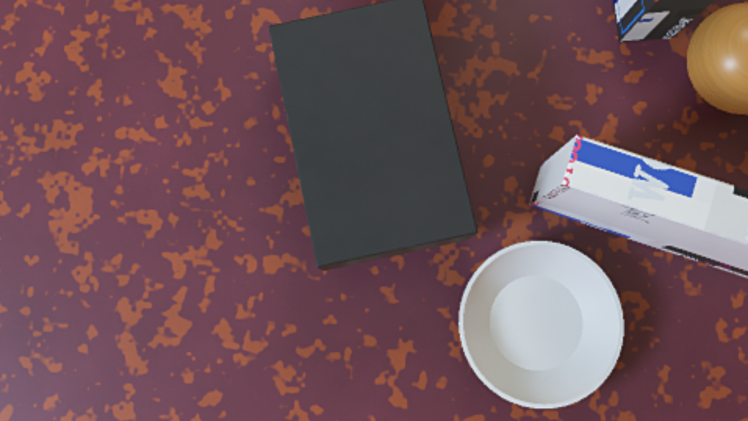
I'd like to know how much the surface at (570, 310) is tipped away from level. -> roughly 1°
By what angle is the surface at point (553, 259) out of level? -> roughly 47°
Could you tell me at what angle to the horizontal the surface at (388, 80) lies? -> roughly 0°
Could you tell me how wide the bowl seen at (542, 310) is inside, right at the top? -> roughly 8 centimetres
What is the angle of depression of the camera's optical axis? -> roughly 85°
